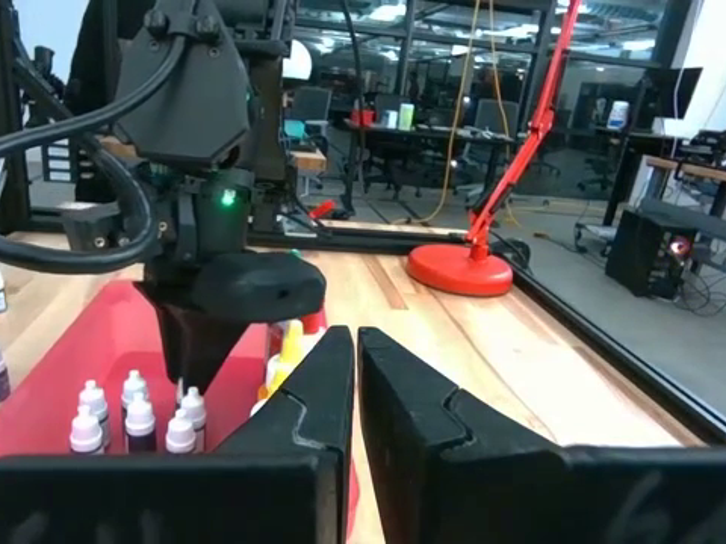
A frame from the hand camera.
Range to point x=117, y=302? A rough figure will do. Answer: 40 centimeters
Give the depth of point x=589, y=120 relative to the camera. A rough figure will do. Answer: 425 centimeters
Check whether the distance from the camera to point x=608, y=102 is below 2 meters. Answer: no
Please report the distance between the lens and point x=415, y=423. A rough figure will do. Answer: 7 centimeters
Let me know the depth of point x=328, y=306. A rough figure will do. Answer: 59 centimeters
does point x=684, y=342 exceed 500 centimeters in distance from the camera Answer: no
